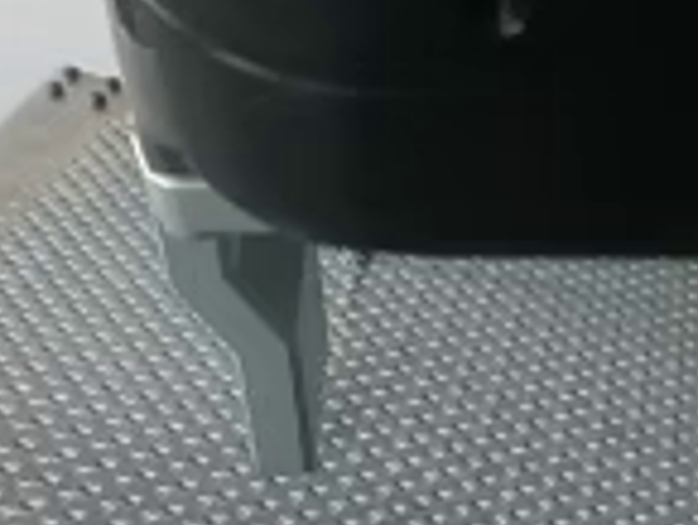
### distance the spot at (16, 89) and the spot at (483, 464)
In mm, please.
1027 millimeters

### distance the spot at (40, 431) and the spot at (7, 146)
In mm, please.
291 millimeters

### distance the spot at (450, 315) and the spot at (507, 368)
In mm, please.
59 millimeters

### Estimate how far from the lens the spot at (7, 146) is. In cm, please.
96 centimeters

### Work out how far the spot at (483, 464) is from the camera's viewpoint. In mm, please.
751 millimeters

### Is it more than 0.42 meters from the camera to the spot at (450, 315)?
yes

